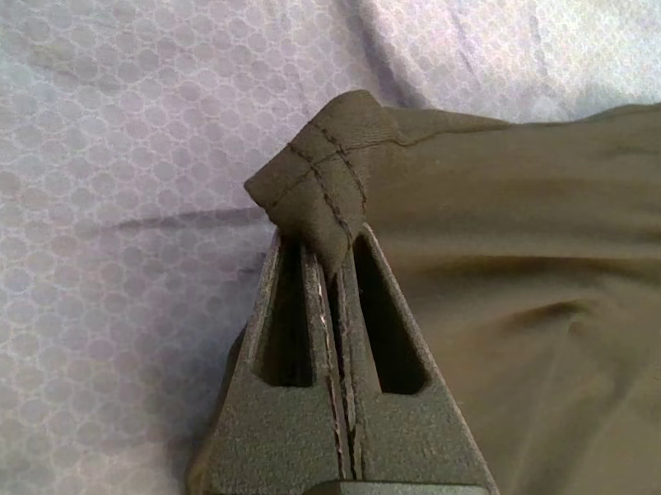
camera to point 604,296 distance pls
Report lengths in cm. 29.7 cm
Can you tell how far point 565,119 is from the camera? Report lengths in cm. 29.2 cm
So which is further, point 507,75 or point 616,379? point 616,379
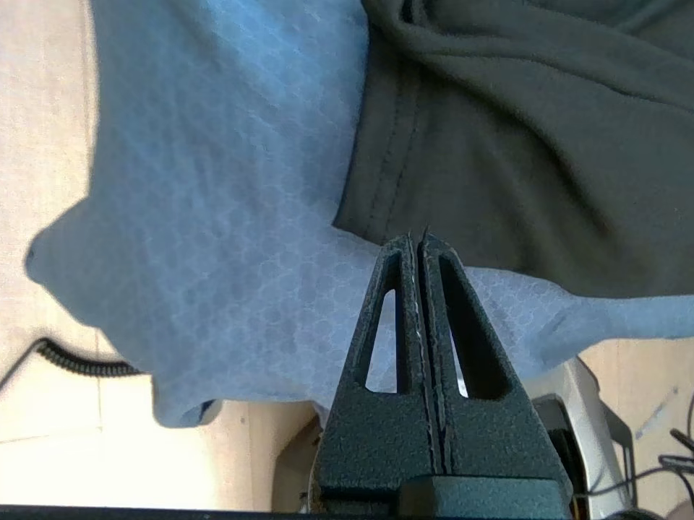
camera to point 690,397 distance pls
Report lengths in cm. 107.9 cm
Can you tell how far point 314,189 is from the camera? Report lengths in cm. 17.4 cm
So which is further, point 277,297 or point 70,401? point 70,401
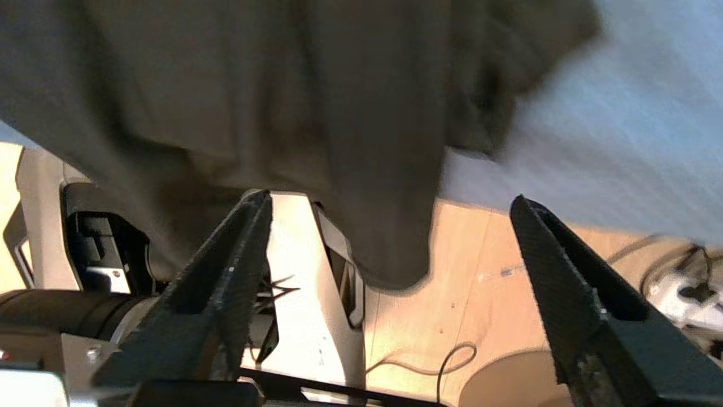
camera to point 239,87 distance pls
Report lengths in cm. 11.3 cm
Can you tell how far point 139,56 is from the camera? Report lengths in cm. 11.0 cm
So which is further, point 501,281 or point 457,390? point 457,390
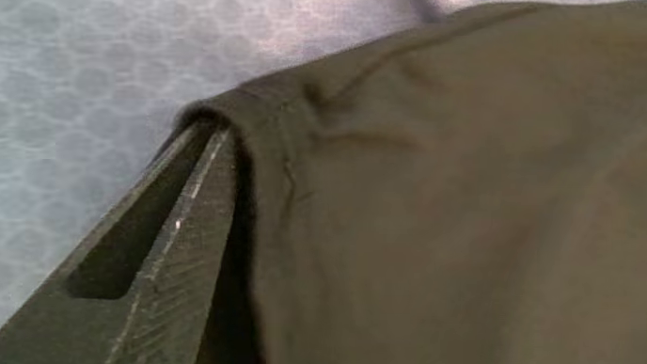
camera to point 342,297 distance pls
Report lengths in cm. 15.1 cm
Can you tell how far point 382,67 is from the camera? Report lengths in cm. 16.2 cm
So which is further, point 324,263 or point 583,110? point 583,110
